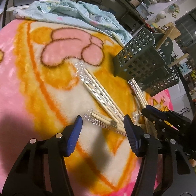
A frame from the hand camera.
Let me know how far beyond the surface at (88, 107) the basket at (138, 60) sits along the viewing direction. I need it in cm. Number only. 2.7
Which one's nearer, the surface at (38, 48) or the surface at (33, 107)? surface at (33, 107)
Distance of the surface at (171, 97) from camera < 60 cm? No
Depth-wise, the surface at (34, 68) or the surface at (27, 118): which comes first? surface at (27, 118)
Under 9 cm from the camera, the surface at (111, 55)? No
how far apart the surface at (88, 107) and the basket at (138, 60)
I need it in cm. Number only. 13.1
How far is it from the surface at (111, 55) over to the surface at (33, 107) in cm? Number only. 21.5
